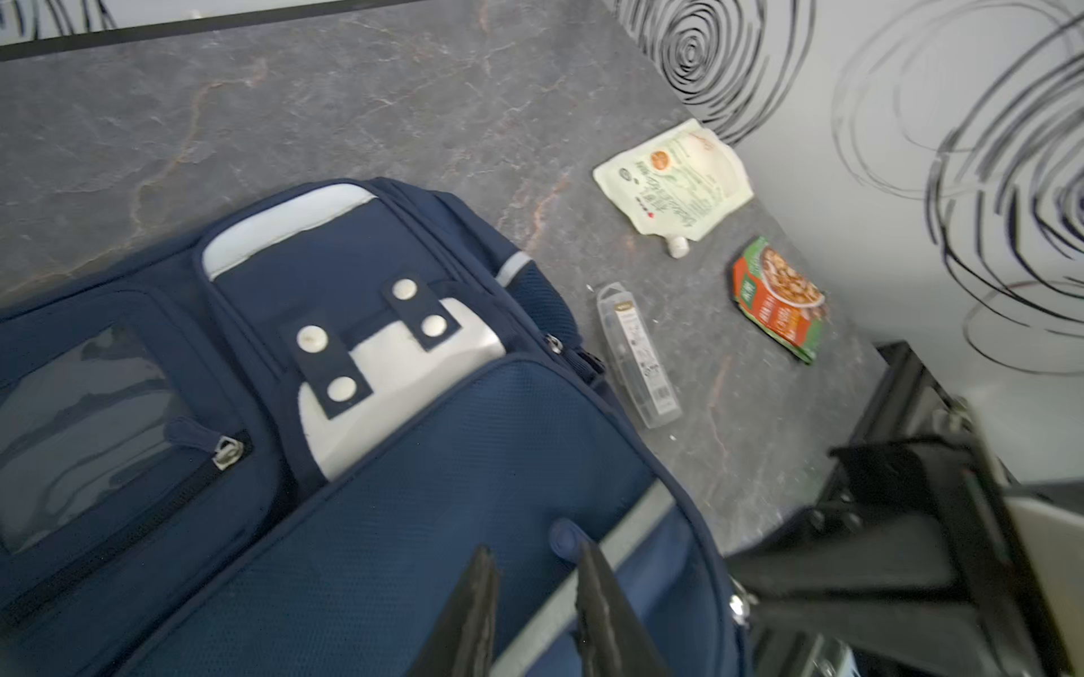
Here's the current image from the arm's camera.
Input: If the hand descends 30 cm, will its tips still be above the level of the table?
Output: nope
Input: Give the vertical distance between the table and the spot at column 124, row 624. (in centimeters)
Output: It's 9.0 cm up.
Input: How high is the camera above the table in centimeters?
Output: It's 31.8 cm up.
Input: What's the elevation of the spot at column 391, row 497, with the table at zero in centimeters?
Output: It's 12.5 cm up.
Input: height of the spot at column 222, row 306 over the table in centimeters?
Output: Its height is 7.1 cm.
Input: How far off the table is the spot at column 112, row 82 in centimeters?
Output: It's 0.0 cm up.
